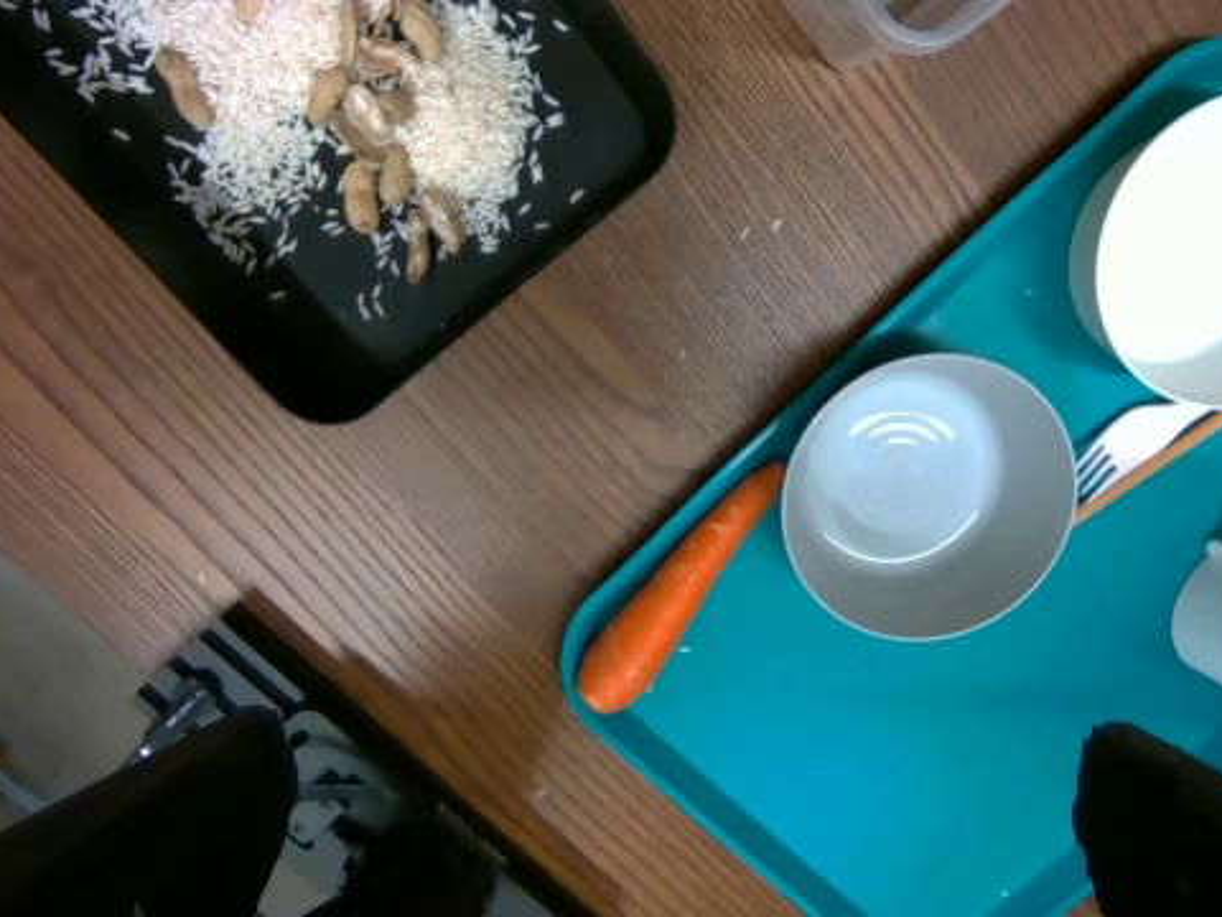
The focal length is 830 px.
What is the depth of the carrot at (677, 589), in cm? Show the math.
Actual span ≈ 13.1 cm
Edge pixels: (591, 708), (766, 467)
Apparent span = √((766 - 591)² + (708 - 467)²) = 298 px
Depth = focal length · actual span / apparent span = 830 · 13.1 / 298 = 36.5 cm
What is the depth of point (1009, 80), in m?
0.336
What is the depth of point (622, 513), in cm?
37.4
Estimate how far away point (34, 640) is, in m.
0.809
